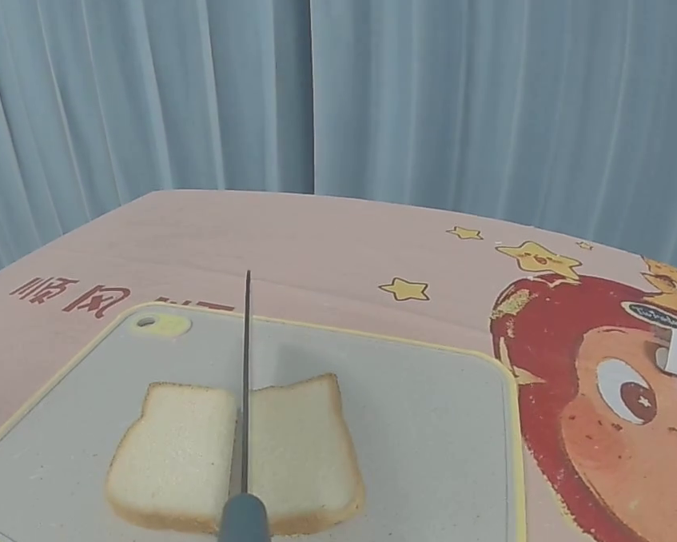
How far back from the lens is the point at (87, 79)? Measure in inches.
46.2
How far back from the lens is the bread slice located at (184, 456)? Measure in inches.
5.8
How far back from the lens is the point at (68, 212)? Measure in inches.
56.1
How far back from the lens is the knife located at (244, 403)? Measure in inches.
7.4
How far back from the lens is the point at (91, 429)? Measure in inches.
6.7
